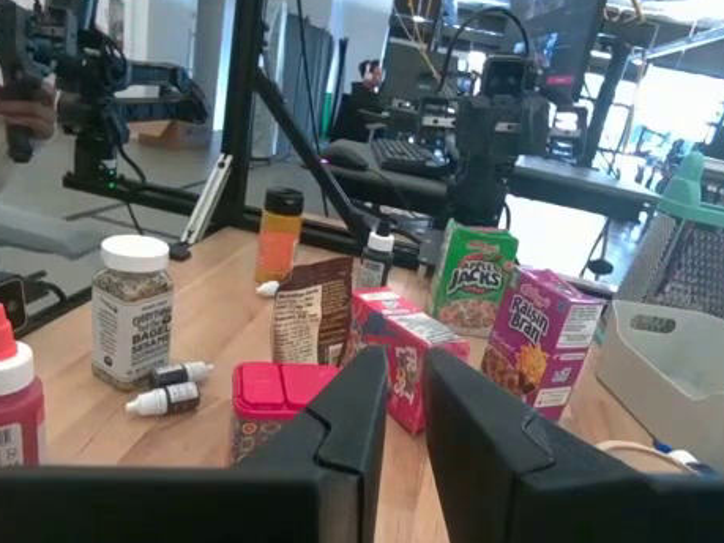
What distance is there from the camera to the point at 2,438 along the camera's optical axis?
23.2cm

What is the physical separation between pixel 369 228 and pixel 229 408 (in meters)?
0.43

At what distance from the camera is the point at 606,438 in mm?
438

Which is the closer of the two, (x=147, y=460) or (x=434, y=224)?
(x=147, y=460)

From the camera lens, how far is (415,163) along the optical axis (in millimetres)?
1203

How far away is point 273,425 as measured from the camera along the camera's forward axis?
0.27m

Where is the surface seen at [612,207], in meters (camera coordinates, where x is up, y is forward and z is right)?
(0.136, 1.081, 0.533)

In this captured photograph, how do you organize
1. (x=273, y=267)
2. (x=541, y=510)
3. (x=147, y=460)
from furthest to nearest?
(x=273, y=267) → (x=147, y=460) → (x=541, y=510)

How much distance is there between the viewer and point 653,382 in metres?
0.45

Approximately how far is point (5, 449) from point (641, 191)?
116.0 cm

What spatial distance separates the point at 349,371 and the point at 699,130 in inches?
196.54

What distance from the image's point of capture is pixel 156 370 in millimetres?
378

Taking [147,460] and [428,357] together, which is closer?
[428,357]

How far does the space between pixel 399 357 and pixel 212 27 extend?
5.28 m

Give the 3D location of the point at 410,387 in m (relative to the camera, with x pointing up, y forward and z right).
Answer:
(-0.084, 0.369, 0.035)

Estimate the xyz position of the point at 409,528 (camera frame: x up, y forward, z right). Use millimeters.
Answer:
(-156, 307, 29)

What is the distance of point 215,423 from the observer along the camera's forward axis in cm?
36.2

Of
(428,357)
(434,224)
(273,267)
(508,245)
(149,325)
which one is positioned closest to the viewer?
(428,357)

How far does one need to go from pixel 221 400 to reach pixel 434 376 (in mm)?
331

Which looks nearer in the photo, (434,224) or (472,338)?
(472,338)

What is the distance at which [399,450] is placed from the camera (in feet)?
1.23

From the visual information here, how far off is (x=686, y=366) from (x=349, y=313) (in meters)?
0.43

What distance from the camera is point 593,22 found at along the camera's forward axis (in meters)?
1.00
